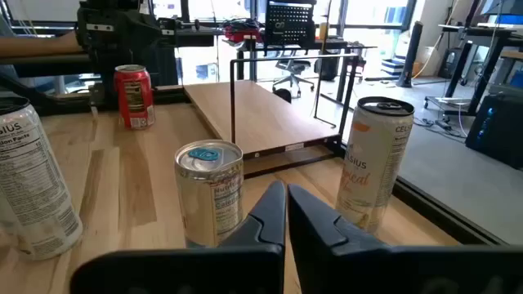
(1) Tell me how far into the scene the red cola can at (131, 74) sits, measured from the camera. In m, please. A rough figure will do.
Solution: Maybe 0.49 metres.
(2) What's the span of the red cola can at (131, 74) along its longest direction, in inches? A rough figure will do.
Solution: close to 5 inches
